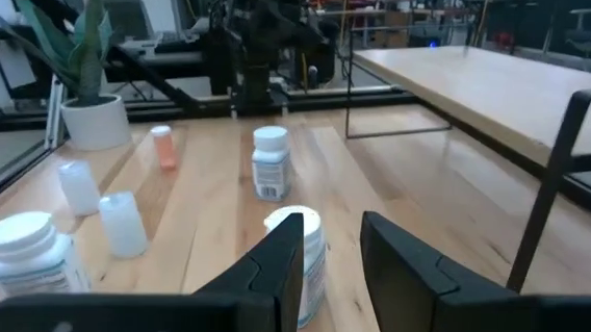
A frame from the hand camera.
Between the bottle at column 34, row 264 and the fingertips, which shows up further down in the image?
The bottle at column 34, row 264.

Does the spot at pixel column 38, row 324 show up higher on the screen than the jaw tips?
No.

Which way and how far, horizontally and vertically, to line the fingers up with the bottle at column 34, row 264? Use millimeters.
Left 206 mm, down 95 mm.

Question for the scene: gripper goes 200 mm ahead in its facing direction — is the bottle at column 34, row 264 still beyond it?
No.

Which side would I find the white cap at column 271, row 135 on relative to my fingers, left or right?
Left.

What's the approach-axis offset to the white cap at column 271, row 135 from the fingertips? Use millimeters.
286 mm.

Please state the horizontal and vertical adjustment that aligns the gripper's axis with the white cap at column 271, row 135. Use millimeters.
Left 47 mm, down 45 mm.

